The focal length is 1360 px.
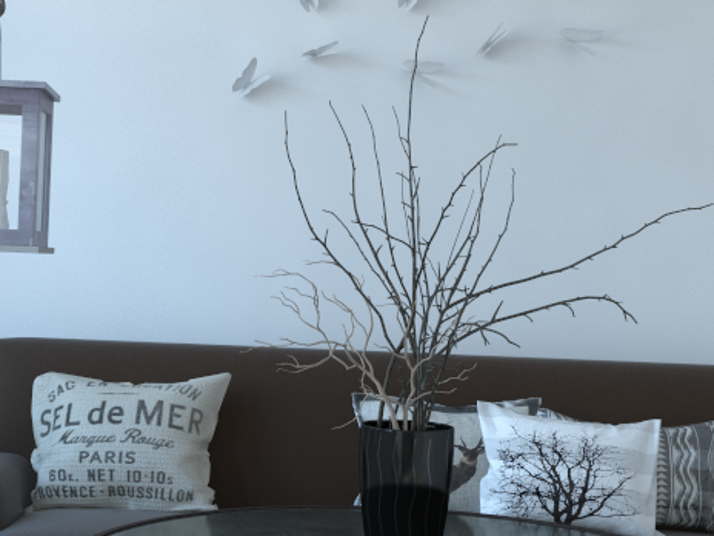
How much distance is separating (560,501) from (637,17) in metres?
1.43

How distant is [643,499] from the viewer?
3330 mm

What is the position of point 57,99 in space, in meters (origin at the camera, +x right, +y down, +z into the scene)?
(-0.59, -0.33, 2.67)

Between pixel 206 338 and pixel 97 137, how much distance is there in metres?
0.65

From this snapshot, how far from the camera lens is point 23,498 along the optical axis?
3.38m

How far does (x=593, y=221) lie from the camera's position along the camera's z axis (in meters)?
3.90

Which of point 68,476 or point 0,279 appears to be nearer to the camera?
point 68,476

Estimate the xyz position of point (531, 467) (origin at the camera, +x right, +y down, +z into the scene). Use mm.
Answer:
(418, 478, 3323)

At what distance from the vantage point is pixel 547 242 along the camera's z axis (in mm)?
3901

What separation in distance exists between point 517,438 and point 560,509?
0.64 feet

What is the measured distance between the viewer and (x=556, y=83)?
3898mm

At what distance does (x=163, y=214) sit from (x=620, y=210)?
4.24 feet

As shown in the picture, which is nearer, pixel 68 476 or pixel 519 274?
pixel 68 476

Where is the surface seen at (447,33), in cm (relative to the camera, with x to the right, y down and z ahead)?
(25, -67, 389)

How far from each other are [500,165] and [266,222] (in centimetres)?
68

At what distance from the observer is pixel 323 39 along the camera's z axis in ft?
12.7

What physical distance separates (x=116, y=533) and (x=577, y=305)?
5.38ft

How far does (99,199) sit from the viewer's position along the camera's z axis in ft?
12.6

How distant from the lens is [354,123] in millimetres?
3878

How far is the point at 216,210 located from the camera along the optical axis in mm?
3865

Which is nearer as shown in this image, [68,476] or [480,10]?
[68,476]
